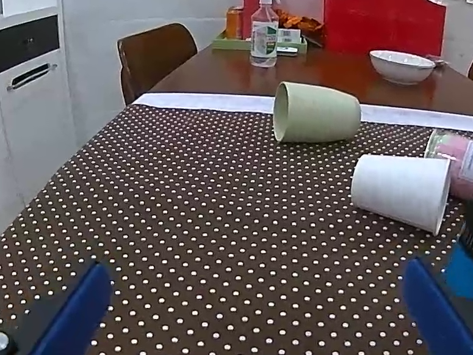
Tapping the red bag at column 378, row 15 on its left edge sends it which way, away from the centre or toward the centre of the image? Away from the centre.
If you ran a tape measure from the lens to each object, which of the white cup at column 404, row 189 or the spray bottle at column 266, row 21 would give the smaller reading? The white cup.
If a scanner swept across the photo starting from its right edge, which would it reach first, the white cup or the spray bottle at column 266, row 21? The white cup.
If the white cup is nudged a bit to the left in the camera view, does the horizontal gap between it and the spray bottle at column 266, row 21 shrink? Yes.
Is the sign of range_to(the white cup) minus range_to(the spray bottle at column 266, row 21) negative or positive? Negative.
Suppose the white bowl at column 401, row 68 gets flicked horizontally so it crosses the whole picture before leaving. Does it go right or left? Left.
